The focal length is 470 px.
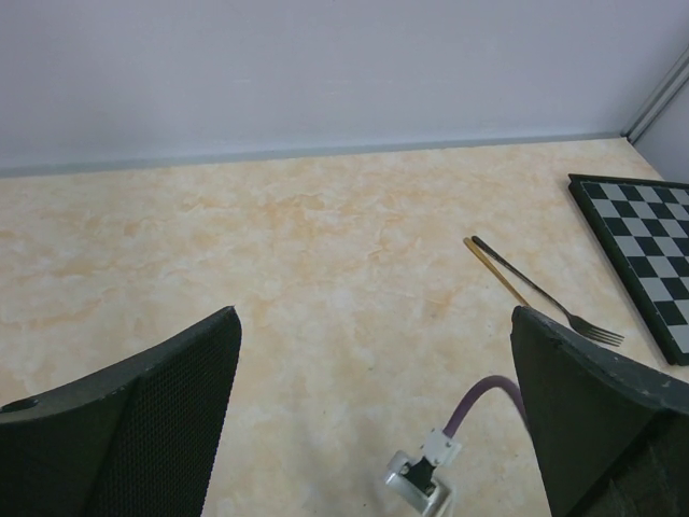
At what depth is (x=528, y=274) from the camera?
1.880 feet

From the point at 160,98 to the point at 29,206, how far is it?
6.86 inches

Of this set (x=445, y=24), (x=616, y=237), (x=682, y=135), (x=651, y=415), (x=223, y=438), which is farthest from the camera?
(x=682, y=135)

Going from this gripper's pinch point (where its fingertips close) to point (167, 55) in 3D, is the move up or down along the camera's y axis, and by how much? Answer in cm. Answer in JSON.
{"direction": "up", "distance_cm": 22.8}

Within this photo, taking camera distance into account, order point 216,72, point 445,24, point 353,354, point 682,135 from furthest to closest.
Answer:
point 682,135 > point 445,24 > point 216,72 > point 353,354

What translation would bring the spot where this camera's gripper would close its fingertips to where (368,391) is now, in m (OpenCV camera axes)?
(0.013, 0.107, 0.292)

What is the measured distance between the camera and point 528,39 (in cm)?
62.1

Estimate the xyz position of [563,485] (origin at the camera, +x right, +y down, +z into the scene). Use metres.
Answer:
(0.051, 0.052, 0.104)

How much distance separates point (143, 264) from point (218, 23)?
0.26 meters

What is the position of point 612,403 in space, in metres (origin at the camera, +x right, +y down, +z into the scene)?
(0.049, 0.027, 0.082)

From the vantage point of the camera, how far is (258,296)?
0.48 meters

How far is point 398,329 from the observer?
0.49m

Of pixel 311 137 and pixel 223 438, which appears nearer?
pixel 223 438

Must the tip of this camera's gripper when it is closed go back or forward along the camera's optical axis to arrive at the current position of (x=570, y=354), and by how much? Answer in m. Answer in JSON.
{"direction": "back", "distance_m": 0.049}

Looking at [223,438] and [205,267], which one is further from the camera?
[205,267]

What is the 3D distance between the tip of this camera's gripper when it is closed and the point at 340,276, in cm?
36.8

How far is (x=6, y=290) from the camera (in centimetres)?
43.6

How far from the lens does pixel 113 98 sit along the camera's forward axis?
1.664 ft

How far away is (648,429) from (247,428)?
1.229 feet

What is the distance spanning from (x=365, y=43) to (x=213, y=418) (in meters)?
0.52

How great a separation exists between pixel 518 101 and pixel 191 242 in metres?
0.53

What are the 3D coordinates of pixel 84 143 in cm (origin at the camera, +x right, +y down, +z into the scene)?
(-29.0, -12.8, 53.7)

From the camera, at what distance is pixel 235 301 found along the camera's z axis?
18.62 inches

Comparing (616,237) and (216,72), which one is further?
(616,237)

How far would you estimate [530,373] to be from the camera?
126mm

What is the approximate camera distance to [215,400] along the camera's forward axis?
0.416ft

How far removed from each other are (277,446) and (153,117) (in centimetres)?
38.3
